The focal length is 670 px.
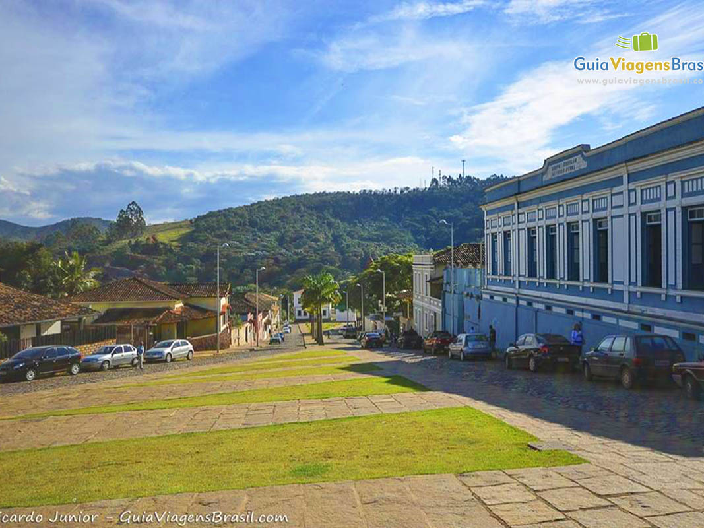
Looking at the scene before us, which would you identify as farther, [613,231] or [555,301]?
[555,301]

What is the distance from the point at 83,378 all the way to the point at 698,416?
1084 inches

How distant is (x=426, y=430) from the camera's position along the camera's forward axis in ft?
39.0

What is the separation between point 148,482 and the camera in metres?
9.14

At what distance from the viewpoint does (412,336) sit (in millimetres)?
50424

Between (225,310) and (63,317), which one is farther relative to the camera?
(225,310)

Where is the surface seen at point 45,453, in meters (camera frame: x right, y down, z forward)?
(-5.44, 3.37, 11.91)

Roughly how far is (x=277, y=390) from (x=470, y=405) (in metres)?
7.10

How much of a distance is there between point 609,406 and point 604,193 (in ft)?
41.2

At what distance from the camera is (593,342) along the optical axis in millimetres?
26183

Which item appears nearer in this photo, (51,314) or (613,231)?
(613,231)

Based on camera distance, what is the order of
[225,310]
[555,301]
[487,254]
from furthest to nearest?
[225,310] > [487,254] > [555,301]

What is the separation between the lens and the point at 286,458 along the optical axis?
33.5 ft

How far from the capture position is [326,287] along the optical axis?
68.3 metres

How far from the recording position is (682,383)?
15.6 m

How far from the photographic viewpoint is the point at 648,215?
72.7 ft

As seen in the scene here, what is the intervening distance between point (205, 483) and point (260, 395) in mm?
10069

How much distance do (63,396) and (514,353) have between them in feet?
53.9

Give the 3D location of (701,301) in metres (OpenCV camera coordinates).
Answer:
(9.98, 1.07, 18.96)

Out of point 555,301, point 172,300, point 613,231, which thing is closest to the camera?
point 613,231

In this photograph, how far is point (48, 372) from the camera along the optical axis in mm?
33127

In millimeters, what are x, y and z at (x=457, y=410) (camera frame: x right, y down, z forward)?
(2240, 3102, 14126)

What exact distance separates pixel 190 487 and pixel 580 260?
22.3 metres
